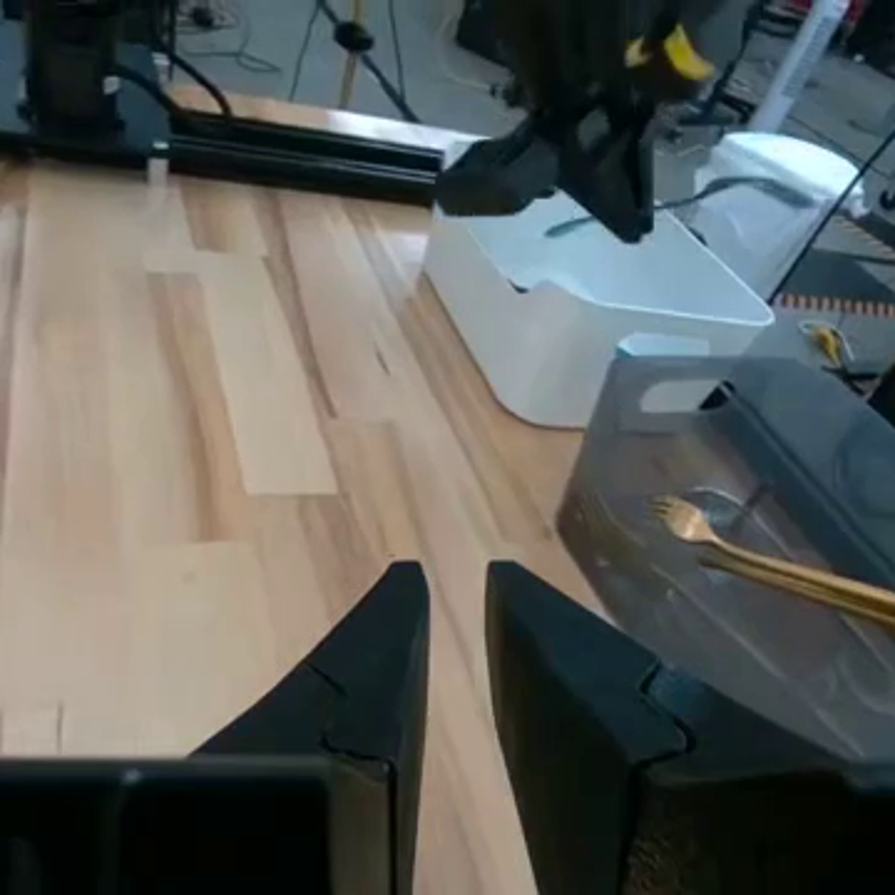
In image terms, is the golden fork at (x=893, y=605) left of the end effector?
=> No
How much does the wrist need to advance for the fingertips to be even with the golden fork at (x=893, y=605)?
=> 6.7 inches in the pointing direction.
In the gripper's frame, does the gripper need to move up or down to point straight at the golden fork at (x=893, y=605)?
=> Move the gripper down.
